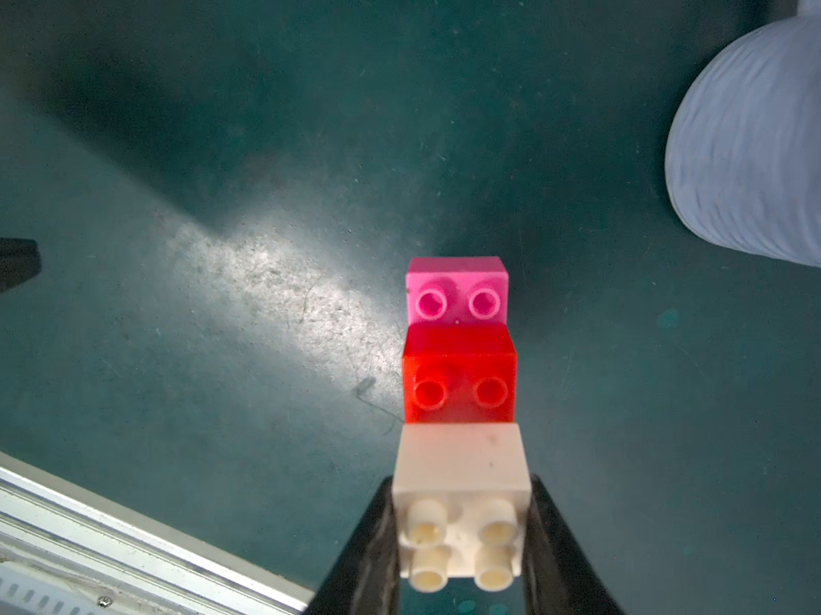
Operator: In OpenGL-style texture coordinates with v = 0 at the bottom of the image, which has the greater v, the light blue mug or the pink brick seen at x=455, y=289?
Robot: the light blue mug
Operator: In the camera's image, would moving the light blue mug straight to the left head it toward the pink brick seen at x=455, y=289?
Robot: yes
Operator: Assuming the lens faces north, is the light blue mug east or west of the pink brick seen at x=455, y=289?
Robot: east
